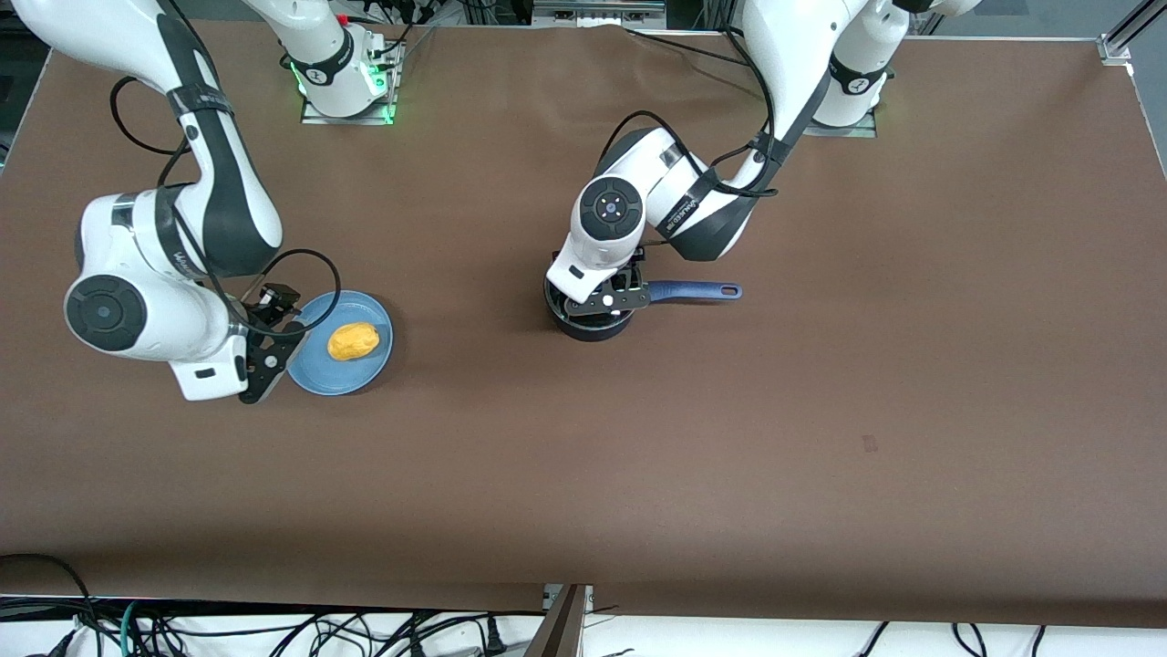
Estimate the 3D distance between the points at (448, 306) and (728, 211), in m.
0.624
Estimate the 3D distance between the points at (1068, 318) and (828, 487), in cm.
58.4
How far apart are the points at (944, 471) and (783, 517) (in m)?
0.297
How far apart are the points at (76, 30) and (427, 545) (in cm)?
79.9
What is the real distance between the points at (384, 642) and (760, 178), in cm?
88.7
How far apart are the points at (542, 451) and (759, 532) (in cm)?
39.0
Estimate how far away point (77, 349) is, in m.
1.096
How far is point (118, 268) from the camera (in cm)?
55.2
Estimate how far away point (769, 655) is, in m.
0.944
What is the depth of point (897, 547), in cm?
99.0
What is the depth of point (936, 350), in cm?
109.5
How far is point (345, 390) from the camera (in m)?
1.060
